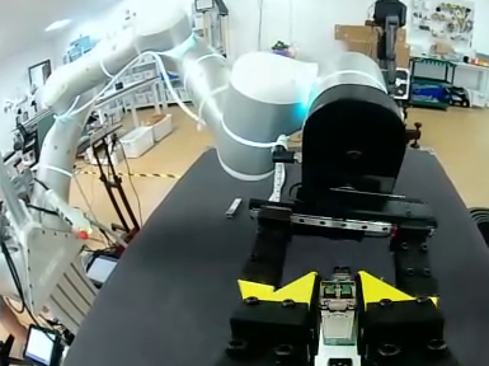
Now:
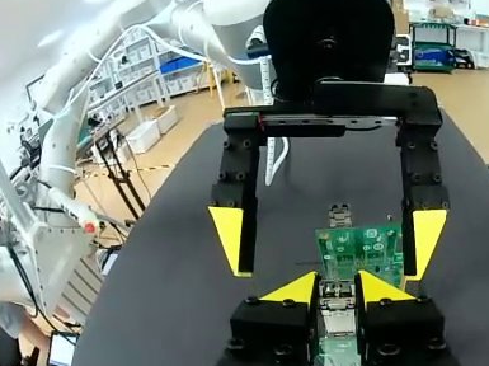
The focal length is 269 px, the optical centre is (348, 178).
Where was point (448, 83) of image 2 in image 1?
[442, 120]
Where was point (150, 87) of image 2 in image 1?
[149, 91]
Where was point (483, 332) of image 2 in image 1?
out of view
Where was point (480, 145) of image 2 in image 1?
[466, 189]
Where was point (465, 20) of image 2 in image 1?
[465, 59]
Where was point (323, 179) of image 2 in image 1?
hidden
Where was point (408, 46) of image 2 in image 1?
[406, 80]
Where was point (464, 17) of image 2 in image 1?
[464, 55]
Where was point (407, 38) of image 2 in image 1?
[406, 72]
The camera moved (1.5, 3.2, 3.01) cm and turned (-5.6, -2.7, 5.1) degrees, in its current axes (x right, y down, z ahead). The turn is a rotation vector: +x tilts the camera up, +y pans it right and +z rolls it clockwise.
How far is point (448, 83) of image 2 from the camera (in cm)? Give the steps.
Match in image 1: (442, 120)
Lens distortion: too large to triangulate
Estimated depth ≈ 313.7 cm
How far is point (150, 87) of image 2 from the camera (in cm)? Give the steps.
Match in image 1: (149, 91)
Lens distortion: too large to triangulate
Estimated depth ≈ 368.1 cm
